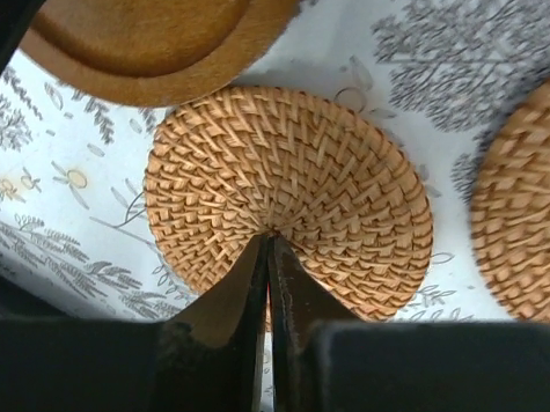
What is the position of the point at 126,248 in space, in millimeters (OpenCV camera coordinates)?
(-62, 17, 188)

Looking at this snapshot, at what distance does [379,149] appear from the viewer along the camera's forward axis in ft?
0.411

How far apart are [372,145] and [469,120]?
0.084ft

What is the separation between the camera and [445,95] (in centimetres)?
11.4

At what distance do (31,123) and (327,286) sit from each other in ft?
0.403

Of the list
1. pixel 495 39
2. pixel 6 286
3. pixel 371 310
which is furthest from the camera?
pixel 6 286

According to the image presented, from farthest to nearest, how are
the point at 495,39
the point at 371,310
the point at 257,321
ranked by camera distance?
1. the point at 371,310
2. the point at 495,39
3. the point at 257,321

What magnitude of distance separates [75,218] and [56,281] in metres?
0.051

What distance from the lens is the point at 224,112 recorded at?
0.134 metres

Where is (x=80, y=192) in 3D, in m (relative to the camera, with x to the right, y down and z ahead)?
(-0.077, -0.005, 0.178)

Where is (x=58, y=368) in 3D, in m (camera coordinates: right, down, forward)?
(-0.015, 0.011, 0.032)

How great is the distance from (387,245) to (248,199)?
0.150 ft

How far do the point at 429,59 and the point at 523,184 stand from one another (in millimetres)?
40

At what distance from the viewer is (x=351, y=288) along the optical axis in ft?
0.496

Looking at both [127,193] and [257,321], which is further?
[127,193]

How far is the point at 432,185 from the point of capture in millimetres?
129

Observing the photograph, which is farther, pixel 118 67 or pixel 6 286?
pixel 6 286

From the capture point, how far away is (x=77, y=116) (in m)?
0.157

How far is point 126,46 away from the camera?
125 millimetres

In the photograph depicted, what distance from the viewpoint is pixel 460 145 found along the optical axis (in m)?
0.120

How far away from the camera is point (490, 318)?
5.90 inches

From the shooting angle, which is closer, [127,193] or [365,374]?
[365,374]
